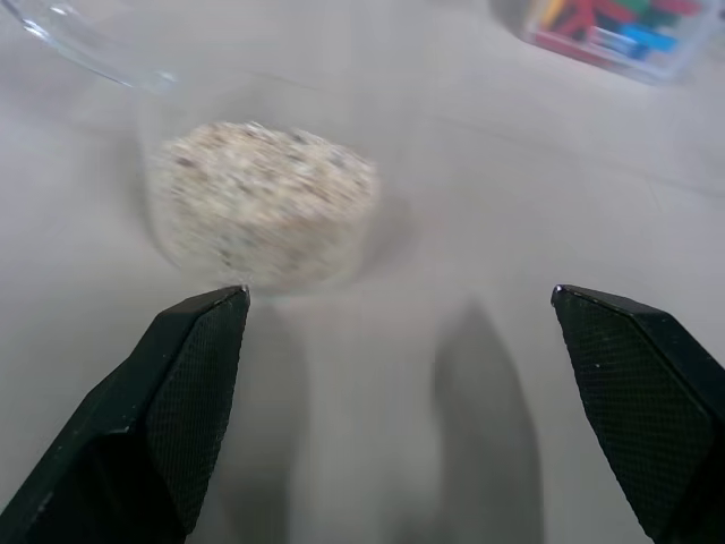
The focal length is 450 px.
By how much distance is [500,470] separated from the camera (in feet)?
0.319

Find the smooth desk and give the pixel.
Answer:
[476,228]

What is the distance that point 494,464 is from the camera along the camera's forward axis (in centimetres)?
9.8

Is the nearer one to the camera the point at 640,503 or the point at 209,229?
the point at 640,503

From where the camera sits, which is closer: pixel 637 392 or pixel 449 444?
pixel 637 392

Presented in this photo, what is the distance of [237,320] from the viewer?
8.9 cm

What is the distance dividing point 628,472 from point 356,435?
0.168 ft

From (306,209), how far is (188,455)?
58 mm

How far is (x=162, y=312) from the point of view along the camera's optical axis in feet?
0.256

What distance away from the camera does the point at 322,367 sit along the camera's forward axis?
10.6 centimetres

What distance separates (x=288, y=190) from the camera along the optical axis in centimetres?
10.7

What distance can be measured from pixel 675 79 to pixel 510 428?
0.319m

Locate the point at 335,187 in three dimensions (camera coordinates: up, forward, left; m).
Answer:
(0.021, 0.111, 0.007)

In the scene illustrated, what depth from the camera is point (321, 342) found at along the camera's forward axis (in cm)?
11.1

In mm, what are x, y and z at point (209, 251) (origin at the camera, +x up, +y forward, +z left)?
(6, 110, 38)

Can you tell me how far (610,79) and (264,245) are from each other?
0.271m

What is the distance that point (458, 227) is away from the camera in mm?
143

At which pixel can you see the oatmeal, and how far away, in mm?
(263, 202), 104 mm
